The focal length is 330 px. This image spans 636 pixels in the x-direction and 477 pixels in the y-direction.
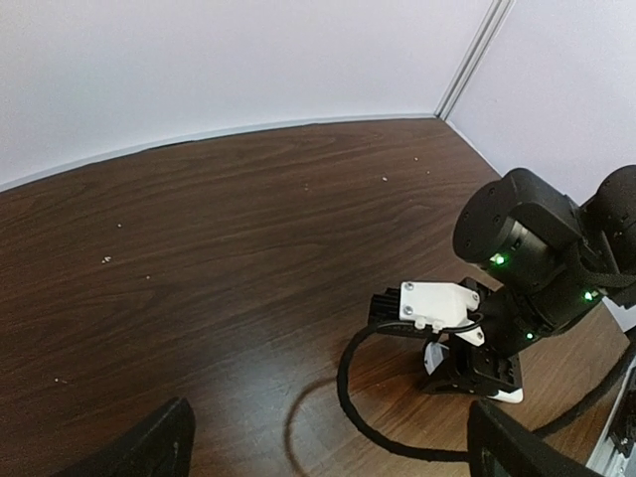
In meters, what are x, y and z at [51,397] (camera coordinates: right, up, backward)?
(-0.253, -0.136, -0.214)

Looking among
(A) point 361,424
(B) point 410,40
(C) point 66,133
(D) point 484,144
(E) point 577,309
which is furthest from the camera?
(D) point 484,144

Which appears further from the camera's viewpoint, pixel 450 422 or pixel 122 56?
pixel 122 56

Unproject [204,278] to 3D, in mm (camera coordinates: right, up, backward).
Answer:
(-129, -32, -336)

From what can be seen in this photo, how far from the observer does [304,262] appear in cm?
38.4

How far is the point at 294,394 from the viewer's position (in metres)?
0.29

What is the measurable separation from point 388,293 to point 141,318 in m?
0.23

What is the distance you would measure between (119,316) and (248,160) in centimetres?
28.3

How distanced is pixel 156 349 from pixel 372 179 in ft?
1.27

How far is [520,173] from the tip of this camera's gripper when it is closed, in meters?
0.17

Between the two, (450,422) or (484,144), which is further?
(484,144)

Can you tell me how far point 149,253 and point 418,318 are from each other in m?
0.28

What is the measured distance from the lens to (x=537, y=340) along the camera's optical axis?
22.2 cm

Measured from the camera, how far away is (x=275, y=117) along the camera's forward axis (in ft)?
1.82

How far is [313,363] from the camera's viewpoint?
0.32m

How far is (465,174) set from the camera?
2.023ft

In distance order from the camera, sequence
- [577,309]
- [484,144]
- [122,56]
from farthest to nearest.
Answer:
[484,144] > [122,56] > [577,309]

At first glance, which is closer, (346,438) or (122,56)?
(346,438)

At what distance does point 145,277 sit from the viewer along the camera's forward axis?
1.040ft

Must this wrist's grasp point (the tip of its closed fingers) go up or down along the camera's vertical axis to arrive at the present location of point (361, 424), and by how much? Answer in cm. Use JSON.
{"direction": "down", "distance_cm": 11.3}

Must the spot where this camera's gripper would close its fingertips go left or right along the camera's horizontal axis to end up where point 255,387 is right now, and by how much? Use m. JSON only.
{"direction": "left", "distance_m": 0.066}

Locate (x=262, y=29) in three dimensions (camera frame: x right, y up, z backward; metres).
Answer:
(-0.093, 0.320, -0.413)

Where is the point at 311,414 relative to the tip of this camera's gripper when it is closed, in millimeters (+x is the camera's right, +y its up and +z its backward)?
(-15, -100, -189)

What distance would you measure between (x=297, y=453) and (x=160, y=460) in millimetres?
221

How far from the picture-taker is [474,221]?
0.20m

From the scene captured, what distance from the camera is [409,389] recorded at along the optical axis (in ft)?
1.05

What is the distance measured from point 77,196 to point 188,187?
0.511 ft
